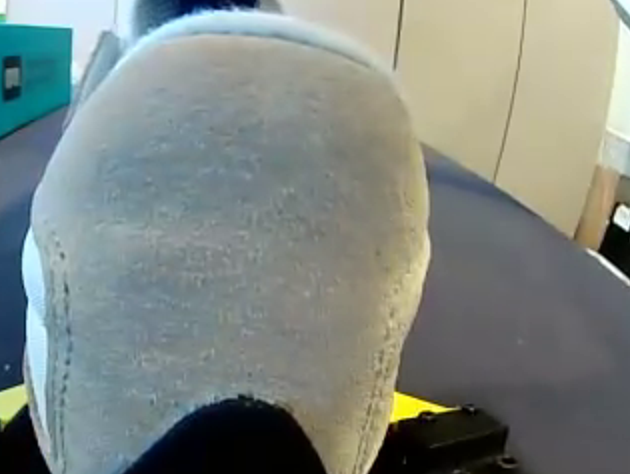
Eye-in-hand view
What's the straight distance from point (213, 247) over to point (83, 373)? Answer in cm.

3.1 cm

Now find how far point (479, 103) is from point (441, 71). Answer in cm.

30.7 cm

In terms of distance to the camera, which is greater: point (441, 71) or point (389, 185)?

Point (441, 71)

I want to know how far point (213, 247) is from the camera. Answer in cm.

6.2 cm

